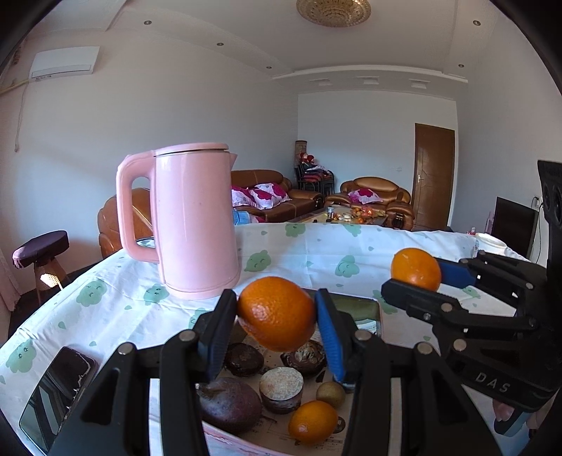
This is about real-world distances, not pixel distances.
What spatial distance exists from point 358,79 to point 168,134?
11.272 ft

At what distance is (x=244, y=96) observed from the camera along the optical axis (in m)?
2.93

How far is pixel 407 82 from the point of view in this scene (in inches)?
99.13

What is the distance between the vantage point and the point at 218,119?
8.750ft

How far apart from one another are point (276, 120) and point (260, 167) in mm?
1094

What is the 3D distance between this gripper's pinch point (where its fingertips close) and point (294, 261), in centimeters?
28.8

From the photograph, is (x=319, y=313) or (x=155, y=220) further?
(x=155, y=220)

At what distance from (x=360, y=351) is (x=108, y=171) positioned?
95.89 inches

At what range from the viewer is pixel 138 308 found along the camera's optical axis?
26.2 cm

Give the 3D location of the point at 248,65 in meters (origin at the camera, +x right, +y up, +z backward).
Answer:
(-0.460, 3.006, -2.779)

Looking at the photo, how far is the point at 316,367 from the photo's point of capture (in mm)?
171

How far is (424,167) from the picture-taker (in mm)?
3267

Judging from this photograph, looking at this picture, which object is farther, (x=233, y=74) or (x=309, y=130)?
(x=309, y=130)

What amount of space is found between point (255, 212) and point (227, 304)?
2.22 metres

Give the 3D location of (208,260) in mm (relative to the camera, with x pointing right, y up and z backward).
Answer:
(-97, -31, -304)

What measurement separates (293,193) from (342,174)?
4.469 feet

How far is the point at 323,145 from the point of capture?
13.907 feet

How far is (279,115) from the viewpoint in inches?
149.07

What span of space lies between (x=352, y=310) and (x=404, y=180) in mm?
4291

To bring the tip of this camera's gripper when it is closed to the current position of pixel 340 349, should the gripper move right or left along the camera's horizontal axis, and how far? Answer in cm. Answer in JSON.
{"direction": "right", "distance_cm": 2.5}

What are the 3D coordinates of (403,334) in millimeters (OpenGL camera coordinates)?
(168, -124, -226)

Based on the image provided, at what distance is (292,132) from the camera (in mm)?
4279

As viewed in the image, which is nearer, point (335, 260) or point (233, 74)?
point (335, 260)

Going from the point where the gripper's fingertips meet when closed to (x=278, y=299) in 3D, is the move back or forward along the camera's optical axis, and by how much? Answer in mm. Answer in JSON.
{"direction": "back", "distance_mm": 26}

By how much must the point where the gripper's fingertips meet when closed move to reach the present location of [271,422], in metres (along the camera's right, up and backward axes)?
(-0.003, -0.118, -0.001)

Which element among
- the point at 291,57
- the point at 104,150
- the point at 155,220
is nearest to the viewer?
the point at 155,220

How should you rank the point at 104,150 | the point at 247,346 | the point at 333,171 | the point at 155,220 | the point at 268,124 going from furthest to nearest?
the point at 333,171
the point at 268,124
the point at 104,150
the point at 155,220
the point at 247,346
